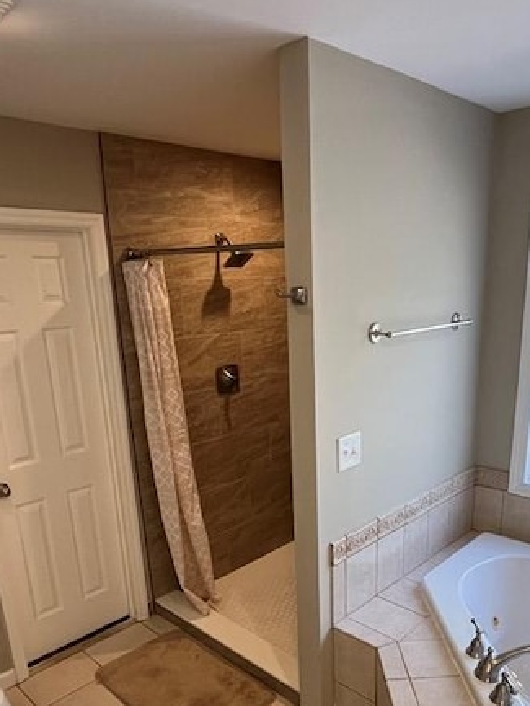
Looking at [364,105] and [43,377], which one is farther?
[43,377]

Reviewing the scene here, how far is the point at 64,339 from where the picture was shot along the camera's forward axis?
2.64m

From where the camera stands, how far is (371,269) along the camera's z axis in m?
1.99

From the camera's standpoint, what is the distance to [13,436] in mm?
2472

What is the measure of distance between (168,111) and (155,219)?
575 millimetres

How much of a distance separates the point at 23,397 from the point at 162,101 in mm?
1307

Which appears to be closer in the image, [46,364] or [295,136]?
[295,136]

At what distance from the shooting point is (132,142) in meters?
2.76

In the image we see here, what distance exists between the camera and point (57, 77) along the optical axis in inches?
77.7

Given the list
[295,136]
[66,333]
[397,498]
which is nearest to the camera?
[295,136]

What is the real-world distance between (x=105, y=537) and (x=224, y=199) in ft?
6.05

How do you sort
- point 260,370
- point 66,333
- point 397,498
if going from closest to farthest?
point 397,498 → point 66,333 → point 260,370

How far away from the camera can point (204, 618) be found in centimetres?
267

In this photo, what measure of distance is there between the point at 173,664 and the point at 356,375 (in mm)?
1642

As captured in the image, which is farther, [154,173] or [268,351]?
[268,351]

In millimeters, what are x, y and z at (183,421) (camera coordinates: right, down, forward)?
(-384, 357, 2719)

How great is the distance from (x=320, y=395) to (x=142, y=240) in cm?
138

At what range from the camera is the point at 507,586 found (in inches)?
88.8

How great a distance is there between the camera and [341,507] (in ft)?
6.39

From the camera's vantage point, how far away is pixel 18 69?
1.90m

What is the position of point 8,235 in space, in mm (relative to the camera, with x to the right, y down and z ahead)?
(-1031, -440, 2481)

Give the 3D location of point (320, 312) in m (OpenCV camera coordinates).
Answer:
(0.18, -0.11, 1.82)

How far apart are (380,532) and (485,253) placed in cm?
134
